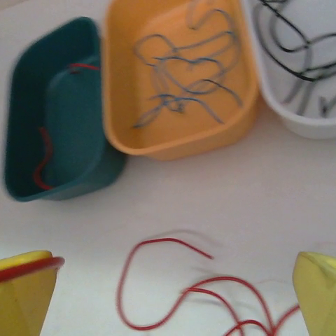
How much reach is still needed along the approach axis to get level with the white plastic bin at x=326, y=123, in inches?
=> 5.2 inches
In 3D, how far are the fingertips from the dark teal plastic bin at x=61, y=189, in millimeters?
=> 245 millimeters
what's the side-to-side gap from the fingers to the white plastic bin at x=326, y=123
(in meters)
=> 0.115 meters right
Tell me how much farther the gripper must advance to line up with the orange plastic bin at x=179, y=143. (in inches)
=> 6.7 inches
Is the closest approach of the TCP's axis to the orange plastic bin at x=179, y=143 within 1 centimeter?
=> no
